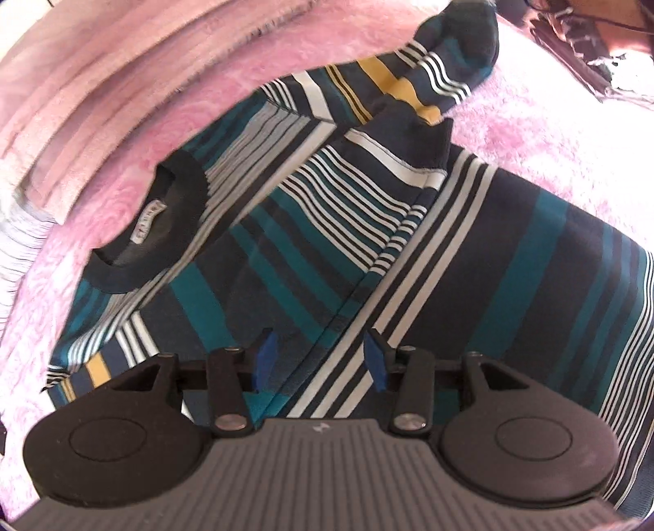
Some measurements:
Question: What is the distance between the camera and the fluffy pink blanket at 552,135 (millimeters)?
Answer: ~233 mm.

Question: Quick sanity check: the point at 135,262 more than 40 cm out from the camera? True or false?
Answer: False.

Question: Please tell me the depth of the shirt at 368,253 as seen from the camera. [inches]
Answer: ~8.5 in.

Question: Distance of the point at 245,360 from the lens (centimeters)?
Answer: ~9.9 cm.

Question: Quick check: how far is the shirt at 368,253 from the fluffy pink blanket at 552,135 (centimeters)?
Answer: ~25.1 cm.

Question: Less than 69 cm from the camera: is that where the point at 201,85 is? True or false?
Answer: True.

